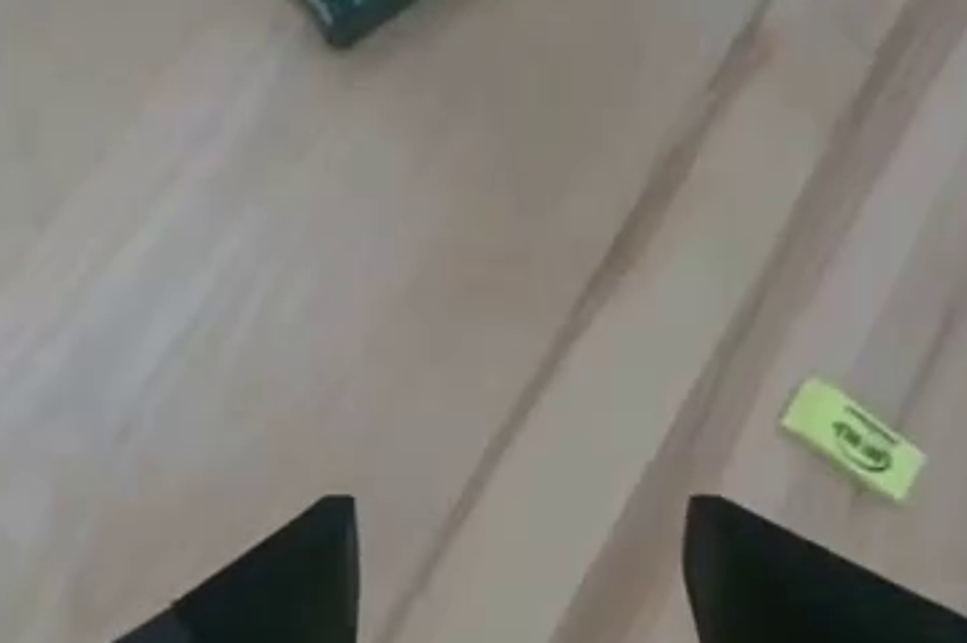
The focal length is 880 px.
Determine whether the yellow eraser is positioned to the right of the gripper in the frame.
yep
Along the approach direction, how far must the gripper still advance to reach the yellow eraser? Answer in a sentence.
The yellow eraser lies ahead of the gripper tips, along the gripper axis, by 6.8 inches.
